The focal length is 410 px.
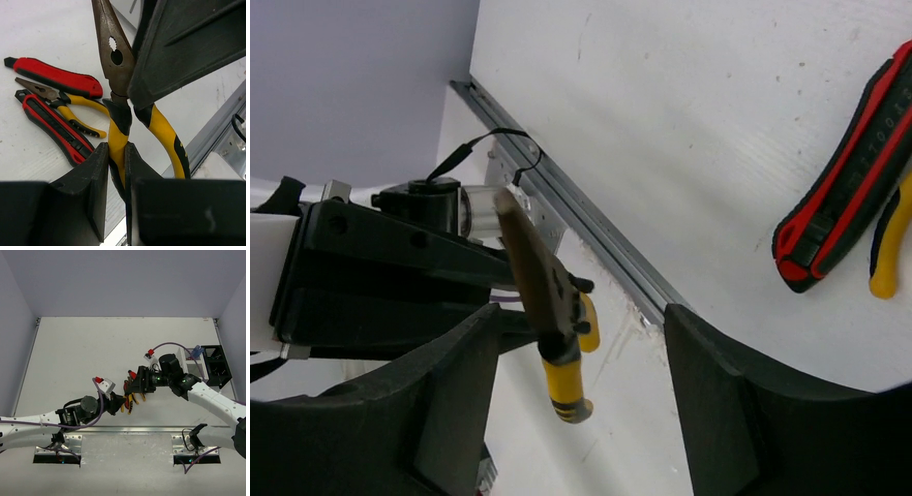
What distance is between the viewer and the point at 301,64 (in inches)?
21.68

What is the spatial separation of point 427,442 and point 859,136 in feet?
0.783

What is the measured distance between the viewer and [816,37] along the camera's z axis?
23.4cm

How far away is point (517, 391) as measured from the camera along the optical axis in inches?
23.93

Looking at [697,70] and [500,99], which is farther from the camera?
[500,99]

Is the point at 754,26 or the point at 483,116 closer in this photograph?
the point at 754,26

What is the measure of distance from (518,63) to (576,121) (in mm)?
146

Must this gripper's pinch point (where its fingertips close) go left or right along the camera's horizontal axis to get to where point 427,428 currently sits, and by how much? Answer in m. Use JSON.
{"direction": "left", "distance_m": 0.030}

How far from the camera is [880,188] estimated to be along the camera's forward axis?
0.207 metres

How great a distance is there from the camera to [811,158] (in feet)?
0.802

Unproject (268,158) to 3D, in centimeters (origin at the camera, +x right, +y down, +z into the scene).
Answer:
(-47.7, -13.8, 60.4)

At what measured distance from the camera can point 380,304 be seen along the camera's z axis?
0.170 metres

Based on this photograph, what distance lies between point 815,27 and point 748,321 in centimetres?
19.0

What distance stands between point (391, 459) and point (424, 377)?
18 millimetres

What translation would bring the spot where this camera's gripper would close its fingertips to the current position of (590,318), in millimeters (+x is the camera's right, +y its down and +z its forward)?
(4, 5, 25)

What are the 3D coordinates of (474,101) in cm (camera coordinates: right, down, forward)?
(-16.8, -22.5, 61.1)

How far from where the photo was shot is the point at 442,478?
8.9 centimetres

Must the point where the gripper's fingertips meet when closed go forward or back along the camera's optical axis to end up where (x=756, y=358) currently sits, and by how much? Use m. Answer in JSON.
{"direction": "back", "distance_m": 0.056}

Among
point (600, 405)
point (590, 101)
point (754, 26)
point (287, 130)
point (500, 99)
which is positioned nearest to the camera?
point (754, 26)

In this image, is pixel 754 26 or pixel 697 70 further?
pixel 697 70

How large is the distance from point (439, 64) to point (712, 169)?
530 mm

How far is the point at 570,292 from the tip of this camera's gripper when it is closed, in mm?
9

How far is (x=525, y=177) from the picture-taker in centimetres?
50.2

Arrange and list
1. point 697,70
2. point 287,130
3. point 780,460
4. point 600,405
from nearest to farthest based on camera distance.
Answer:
point 780,460
point 697,70
point 600,405
point 287,130

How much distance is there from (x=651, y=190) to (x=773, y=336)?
15.2 cm

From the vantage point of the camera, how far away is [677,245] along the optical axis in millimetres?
336

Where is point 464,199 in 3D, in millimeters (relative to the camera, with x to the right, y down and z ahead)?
(-133, -56, 441)
